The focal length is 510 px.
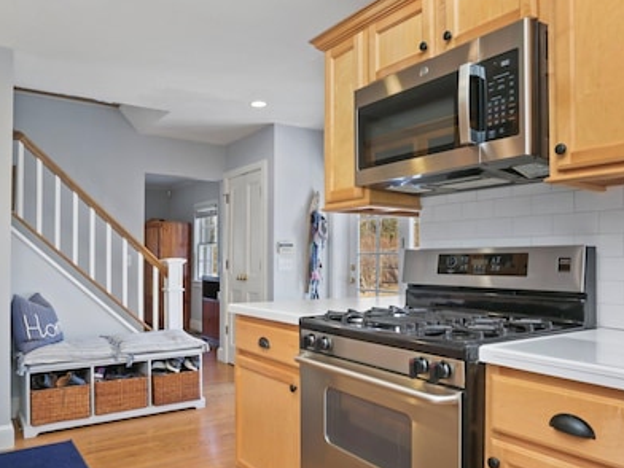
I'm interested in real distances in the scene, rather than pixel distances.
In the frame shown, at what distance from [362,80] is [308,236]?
2860 mm

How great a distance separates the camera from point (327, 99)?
2506 millimetres

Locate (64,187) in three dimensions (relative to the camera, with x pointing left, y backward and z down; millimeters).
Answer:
(2309, -4632, -434)

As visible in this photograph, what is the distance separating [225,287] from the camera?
5.60 m

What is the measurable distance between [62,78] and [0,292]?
1.63m

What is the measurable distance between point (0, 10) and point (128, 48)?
28.3 inches

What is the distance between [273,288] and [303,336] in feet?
9.47

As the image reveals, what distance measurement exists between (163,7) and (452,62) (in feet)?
5.29

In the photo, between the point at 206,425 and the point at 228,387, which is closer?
the point at 206,425

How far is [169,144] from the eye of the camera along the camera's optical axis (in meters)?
5.46

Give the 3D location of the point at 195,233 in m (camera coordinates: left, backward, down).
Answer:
(1.86, -7.95, 0.00)

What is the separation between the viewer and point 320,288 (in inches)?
198

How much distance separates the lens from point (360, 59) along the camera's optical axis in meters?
2.30

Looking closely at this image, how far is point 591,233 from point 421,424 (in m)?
0.95

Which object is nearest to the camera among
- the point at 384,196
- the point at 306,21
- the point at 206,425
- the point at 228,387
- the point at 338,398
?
the point at 338,398

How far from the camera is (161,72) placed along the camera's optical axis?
356cm

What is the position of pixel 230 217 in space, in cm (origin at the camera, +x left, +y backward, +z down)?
(91, -556, -18)

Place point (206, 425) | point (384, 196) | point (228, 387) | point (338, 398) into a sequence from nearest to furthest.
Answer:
1. point (338, 398)
2. point (384, 196)
3. point (206, 425)
4. point (228, 387)

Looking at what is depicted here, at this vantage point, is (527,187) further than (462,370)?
Yes

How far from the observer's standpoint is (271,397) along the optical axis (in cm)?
223

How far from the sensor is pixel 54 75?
3579 mm

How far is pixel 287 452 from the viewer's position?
2115 mm

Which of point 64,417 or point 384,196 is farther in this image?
point 64,417
